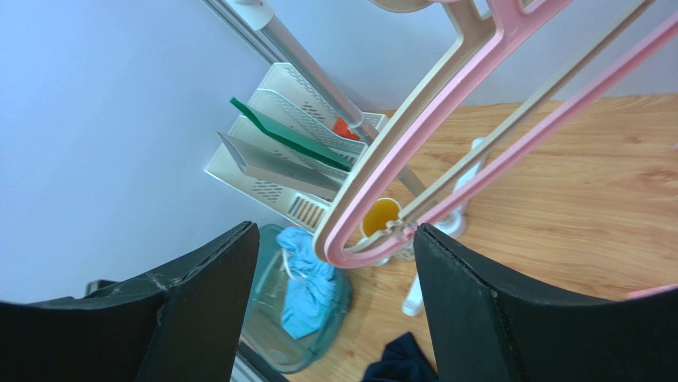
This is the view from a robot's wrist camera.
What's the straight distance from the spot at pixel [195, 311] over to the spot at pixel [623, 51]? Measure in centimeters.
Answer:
Straight line: 67 cm.
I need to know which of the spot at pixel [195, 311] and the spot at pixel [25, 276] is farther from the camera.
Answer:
That's the spot at pixel [25, 276].
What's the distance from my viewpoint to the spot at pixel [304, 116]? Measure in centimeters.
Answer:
Its depth is about 84 cm.
